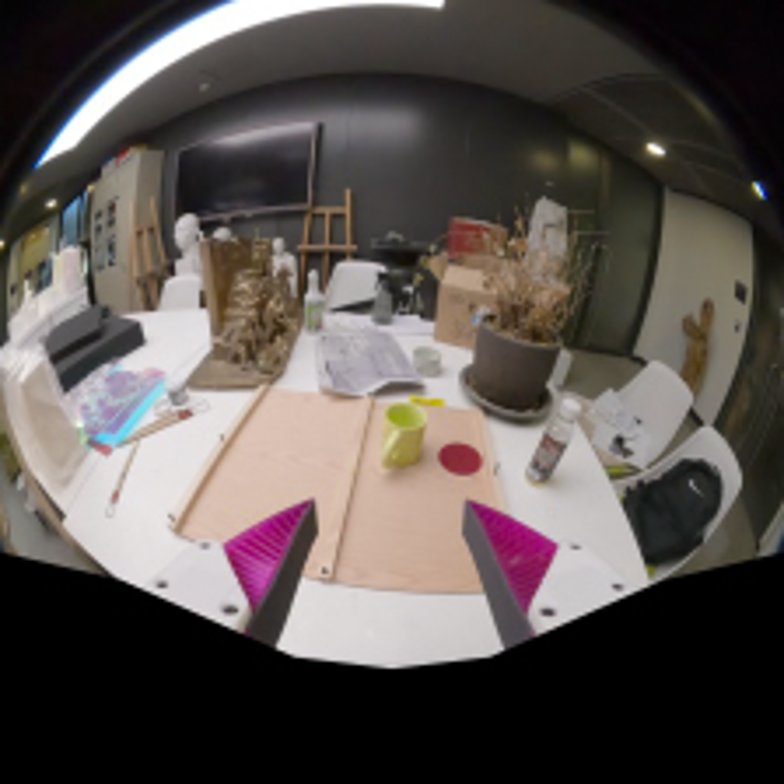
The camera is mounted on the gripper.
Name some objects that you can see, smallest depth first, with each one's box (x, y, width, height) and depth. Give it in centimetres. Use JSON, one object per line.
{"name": "wooden board", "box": [175, 388, 329, 204], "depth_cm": 45.6}
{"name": "red round coaster", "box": [438, 444, 45, 32], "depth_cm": 59.8}
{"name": "yellow-green mug", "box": [382, 402, 45, 67], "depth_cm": 60.3}
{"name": "potted dried plant", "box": [469, 220, 119, 193], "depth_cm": 72.0}
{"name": "brown relief sculpture", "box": [189, 238, 112, 150], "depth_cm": 73.6}
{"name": "newspaper", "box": [315, 329, 109, 67], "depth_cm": 90.0}
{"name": "cardboard box", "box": [434, 266, 63, 84], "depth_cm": 97.1}
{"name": "newspaper", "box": [592, 388, 59, 81], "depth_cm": 113.2}
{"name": "white chair", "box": [158, 273, 45, 39], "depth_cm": 163.9}
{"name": "black television", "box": [178, 122, 140, 98], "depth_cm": 194.4}
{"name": "white chair", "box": [326, 259, 59, 53], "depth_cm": 197.5}
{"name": "wooden easel", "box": [298, 189, 59, 101], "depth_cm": 241.1}

